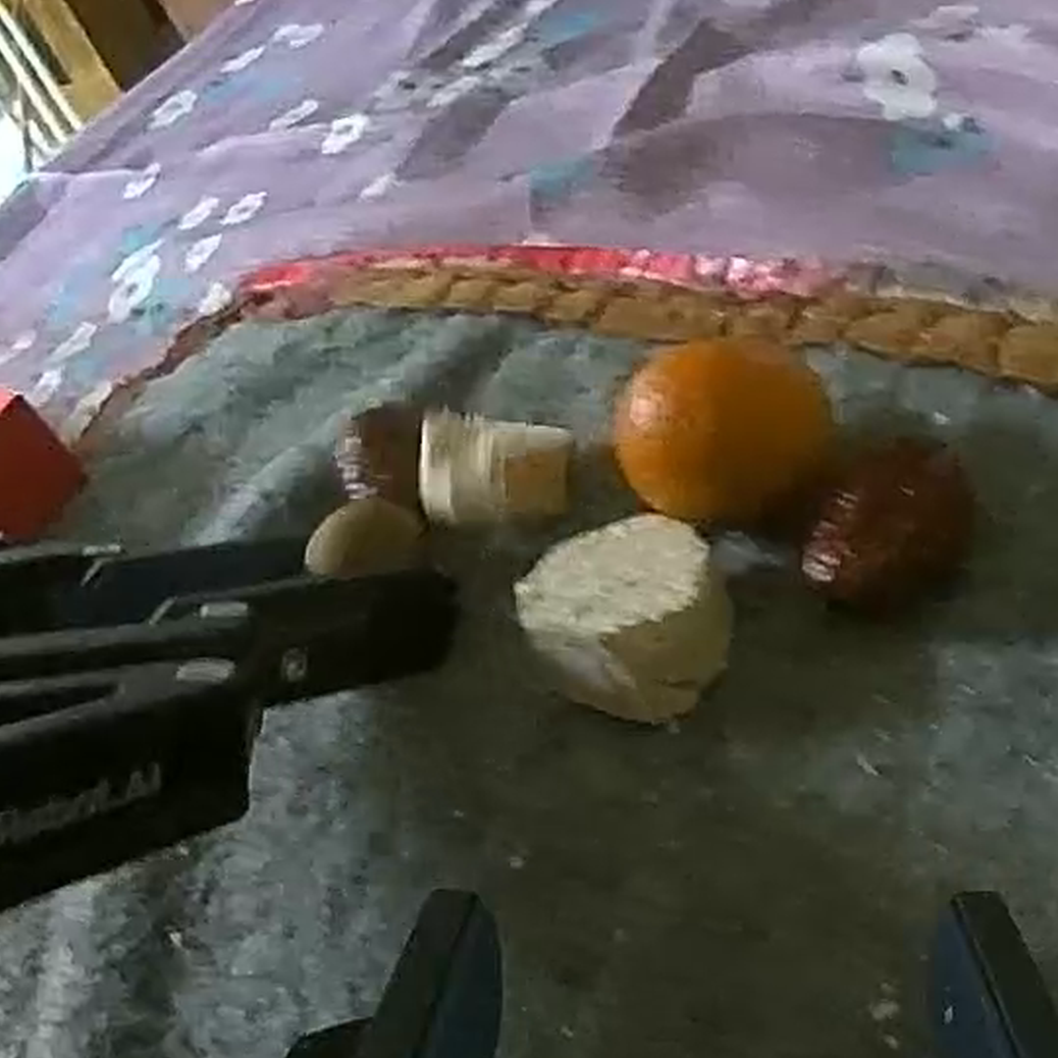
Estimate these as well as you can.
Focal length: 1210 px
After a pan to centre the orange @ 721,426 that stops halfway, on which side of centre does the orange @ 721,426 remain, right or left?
right
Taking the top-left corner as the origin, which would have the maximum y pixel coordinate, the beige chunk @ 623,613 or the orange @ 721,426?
the beige chunk
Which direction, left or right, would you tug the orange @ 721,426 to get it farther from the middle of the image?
right
